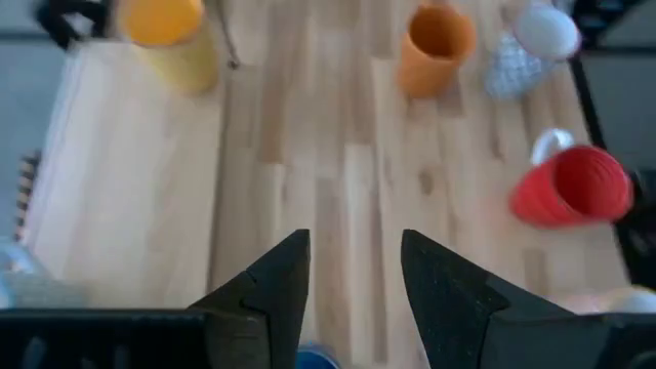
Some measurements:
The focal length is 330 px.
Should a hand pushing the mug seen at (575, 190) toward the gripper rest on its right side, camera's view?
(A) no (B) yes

(B)

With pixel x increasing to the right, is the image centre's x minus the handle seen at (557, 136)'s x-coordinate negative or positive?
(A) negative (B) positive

(A)

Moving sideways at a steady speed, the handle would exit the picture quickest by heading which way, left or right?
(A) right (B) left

(A)

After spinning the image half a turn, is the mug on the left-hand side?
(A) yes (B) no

(A)

